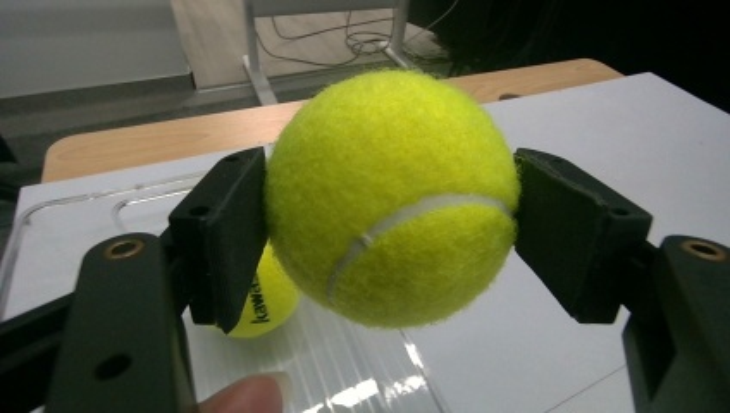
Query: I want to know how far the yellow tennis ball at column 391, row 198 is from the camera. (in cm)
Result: 6.6
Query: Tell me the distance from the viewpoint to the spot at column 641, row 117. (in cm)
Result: 48.2
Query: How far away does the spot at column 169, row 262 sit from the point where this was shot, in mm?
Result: 74
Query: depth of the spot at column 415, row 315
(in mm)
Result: 78
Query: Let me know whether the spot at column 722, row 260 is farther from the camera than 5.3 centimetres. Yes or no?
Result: yes
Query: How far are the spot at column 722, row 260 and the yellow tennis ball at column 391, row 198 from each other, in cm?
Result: 6.2
